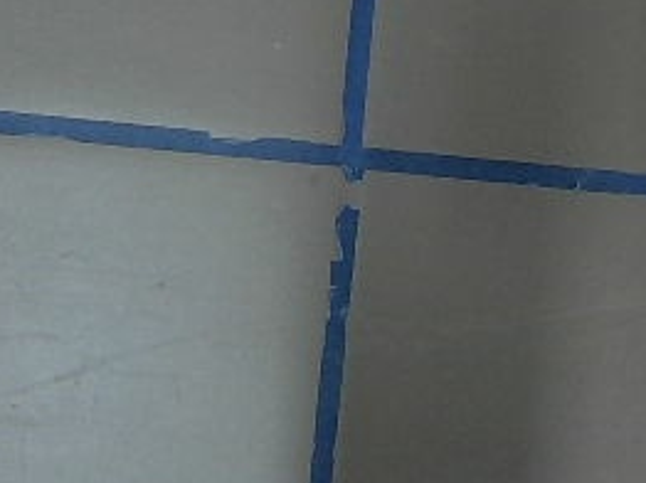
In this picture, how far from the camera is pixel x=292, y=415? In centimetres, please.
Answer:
52.3 centimetres, roughly.
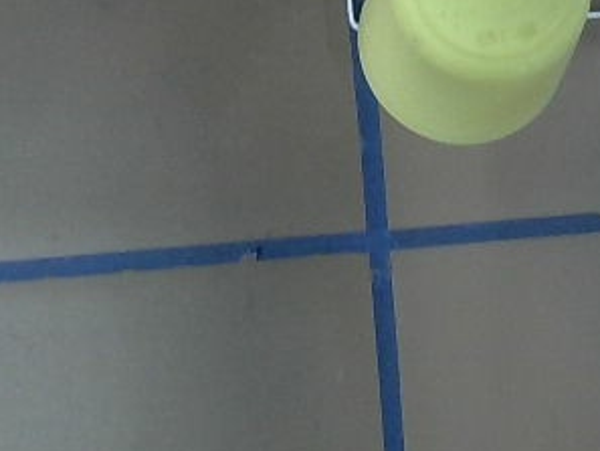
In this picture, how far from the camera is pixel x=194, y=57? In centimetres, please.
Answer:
42.2 centimetres, roughly.
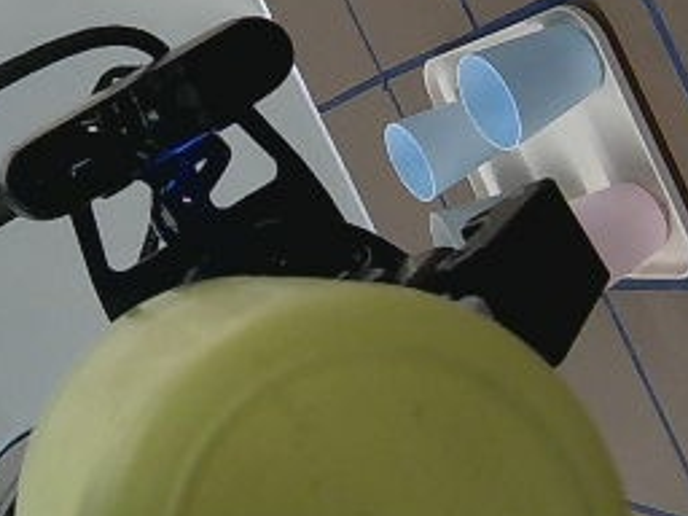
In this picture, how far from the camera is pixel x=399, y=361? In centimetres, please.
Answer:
13.9 centimetres, roughly.
